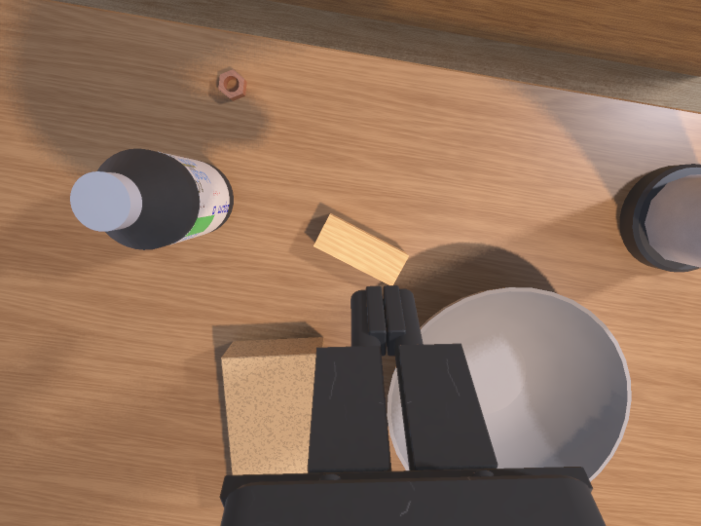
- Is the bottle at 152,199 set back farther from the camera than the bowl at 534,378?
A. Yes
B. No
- B.
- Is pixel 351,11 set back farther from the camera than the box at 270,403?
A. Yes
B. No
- A.
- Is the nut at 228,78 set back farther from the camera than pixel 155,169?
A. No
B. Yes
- B.
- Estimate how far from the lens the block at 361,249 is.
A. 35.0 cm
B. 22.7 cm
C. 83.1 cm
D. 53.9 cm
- A.
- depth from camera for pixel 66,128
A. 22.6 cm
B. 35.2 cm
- B.
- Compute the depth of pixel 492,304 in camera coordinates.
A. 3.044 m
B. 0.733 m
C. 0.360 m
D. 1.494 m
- C.
